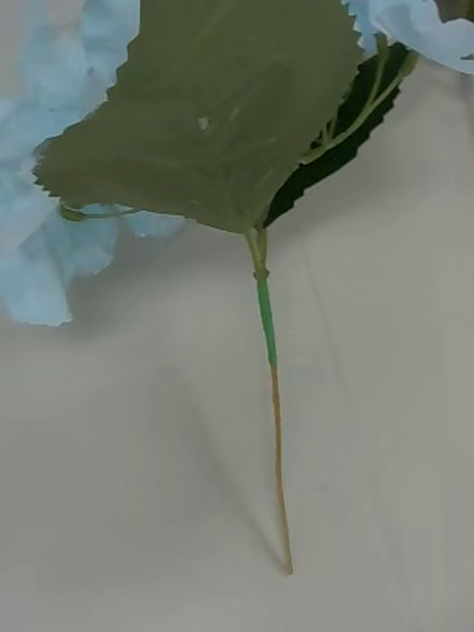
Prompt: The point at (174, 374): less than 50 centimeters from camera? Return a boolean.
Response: true

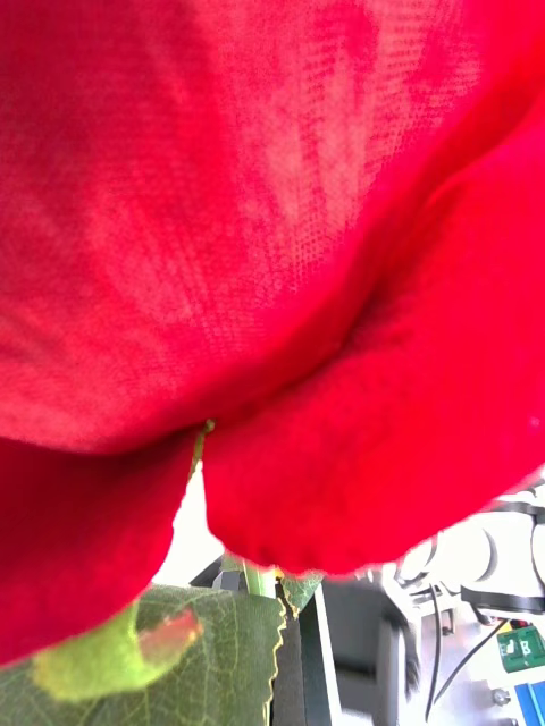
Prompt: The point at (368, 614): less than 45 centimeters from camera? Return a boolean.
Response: true

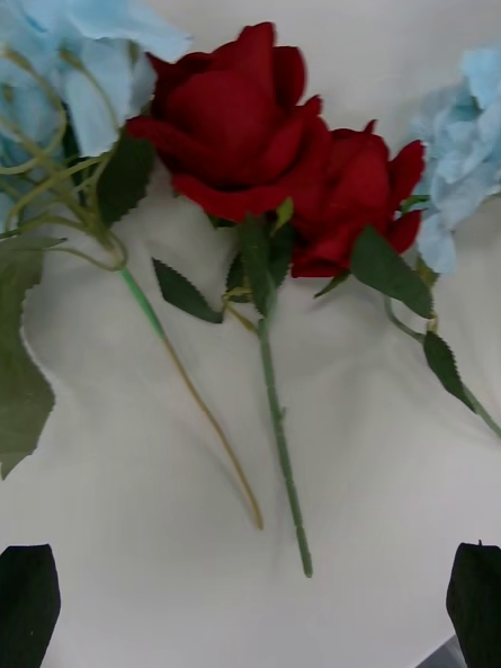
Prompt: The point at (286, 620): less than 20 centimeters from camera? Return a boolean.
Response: false

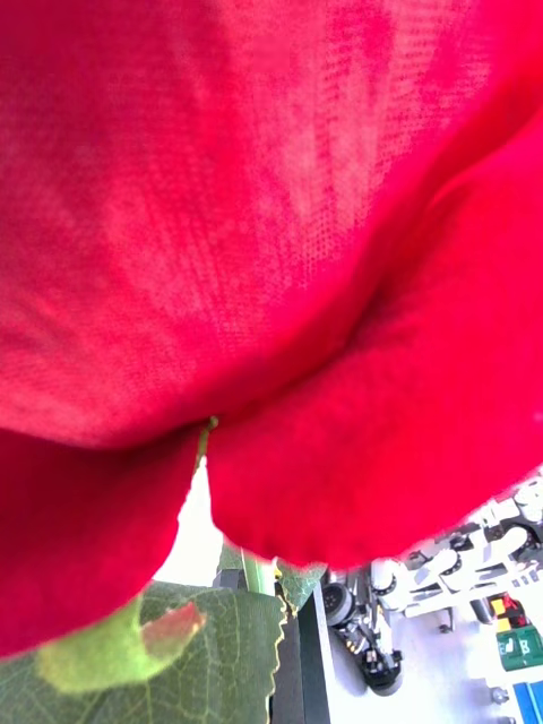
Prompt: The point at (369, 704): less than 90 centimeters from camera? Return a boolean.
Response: false

